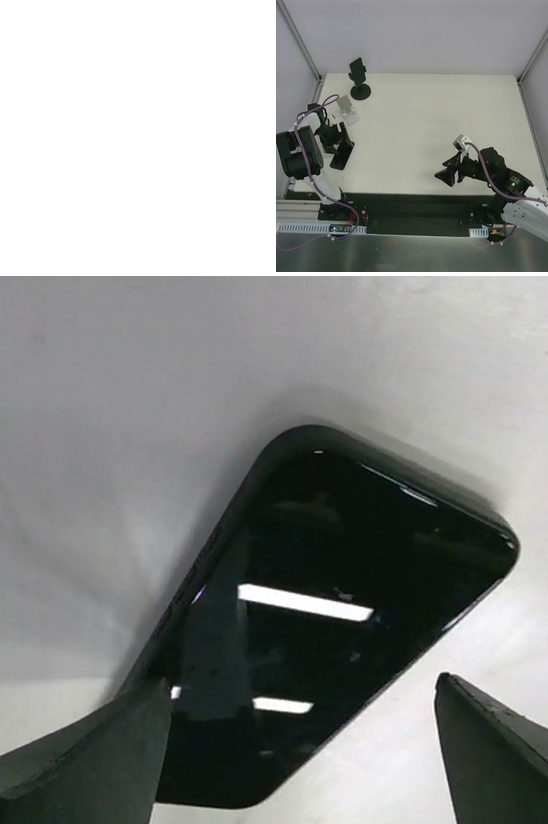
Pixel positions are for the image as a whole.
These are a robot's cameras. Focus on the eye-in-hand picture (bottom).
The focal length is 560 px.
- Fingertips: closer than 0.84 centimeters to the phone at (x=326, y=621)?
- No.
